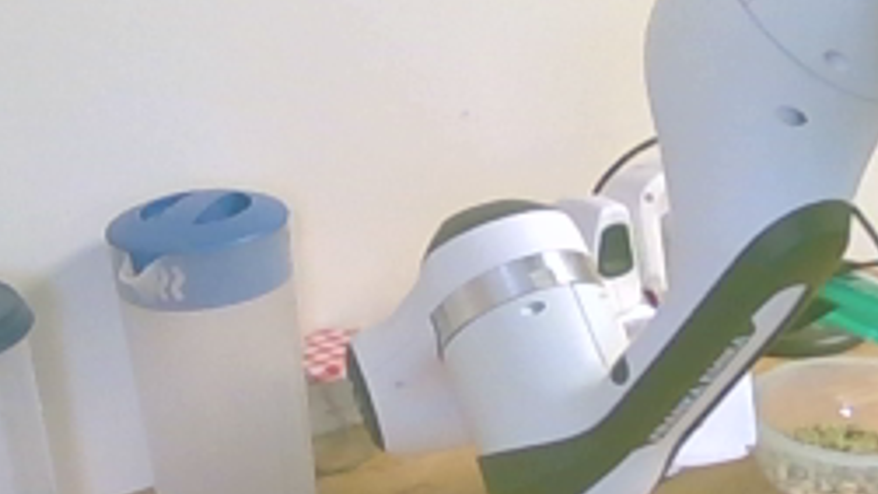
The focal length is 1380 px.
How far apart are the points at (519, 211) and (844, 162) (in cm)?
20.6
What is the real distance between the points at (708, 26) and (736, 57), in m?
0.017
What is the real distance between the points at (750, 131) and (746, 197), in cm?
2.9
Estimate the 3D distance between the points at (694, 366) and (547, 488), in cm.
11.3
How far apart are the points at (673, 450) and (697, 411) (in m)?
0.036
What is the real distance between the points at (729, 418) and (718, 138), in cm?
37.1
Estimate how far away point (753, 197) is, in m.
0.552
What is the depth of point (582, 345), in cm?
69.5
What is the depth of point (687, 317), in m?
0.596
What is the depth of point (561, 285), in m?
0.707
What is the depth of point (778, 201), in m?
0.553
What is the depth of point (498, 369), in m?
0.702
